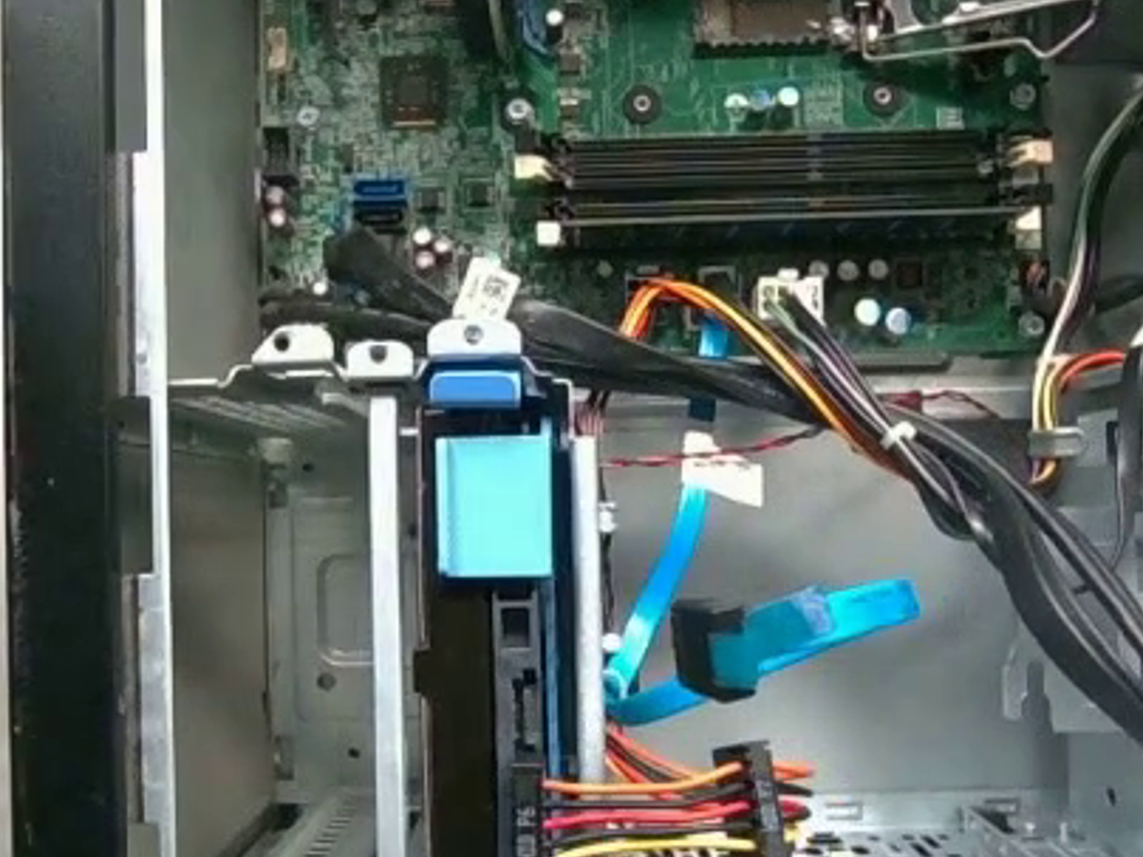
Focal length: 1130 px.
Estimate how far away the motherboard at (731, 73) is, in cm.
35.3
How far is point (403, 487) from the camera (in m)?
0.217
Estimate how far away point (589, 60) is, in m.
0.351
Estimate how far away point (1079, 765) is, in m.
0.340
